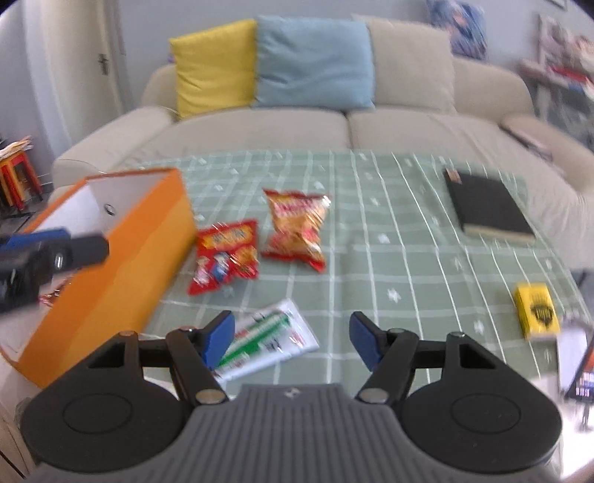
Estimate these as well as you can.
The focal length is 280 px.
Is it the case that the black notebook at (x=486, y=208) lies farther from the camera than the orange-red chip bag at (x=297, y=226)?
yes
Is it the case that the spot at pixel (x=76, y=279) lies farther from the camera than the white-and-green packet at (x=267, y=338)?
no
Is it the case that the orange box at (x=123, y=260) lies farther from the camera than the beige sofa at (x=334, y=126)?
no
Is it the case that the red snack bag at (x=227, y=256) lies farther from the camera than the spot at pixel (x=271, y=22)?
no
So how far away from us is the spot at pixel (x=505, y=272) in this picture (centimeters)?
30.0 centimeters
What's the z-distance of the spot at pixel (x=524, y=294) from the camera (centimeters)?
24.9 centimeters
